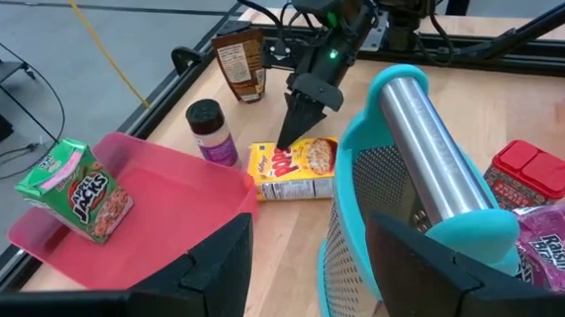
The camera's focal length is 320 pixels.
### Which horizontal direction in the frame leads the green box at 69,187 to the pink tray at 190,193?
right

### The green box at 69,187 stays where it is. Does the yellow cereal box at 291,173 need to be moved left or right to reach it?
left

### Suppose the fingers open to 15 centimetres. Is the green box at 69,187 narrow enough to slip between them?
yep

